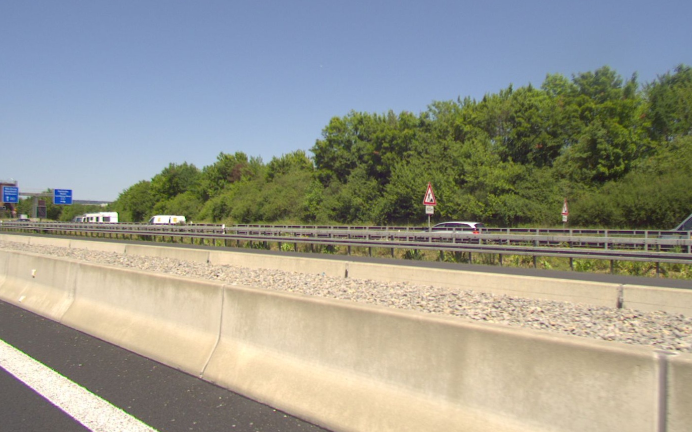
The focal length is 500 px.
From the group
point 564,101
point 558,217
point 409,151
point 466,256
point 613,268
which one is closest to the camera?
point 613,268

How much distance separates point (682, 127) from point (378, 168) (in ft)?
86.5

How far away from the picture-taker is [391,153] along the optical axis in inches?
2125

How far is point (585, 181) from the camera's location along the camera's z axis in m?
39.1

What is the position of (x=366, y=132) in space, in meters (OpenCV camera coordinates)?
(2.41, -9.55, 58.58)

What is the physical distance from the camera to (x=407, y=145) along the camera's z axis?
53.1 metres

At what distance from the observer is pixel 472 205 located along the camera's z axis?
42.5 m

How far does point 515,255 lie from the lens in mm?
18486

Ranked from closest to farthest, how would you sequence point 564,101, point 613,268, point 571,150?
point 613,268
point 571,150
point 564,101

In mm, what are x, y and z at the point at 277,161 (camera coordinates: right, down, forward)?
(-10121, -7929, 74916)

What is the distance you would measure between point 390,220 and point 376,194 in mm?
3282

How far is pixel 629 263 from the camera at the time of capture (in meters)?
17.8

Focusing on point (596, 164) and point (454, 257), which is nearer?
point (454, 257)

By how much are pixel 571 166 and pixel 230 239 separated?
90.9 ft

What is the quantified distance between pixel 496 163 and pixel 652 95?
1397cm

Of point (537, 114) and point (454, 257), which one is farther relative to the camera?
point (537, 114)

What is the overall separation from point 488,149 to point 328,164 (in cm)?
2166

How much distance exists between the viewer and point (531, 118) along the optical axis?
4320 centimetres

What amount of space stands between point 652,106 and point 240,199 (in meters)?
55.0

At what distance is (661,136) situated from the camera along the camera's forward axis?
40.8m

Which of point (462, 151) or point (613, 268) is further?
point (462, 151)

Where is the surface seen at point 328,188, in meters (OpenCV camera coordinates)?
(-2.09, -3.27, 61.84)

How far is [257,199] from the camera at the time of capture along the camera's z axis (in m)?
68.7
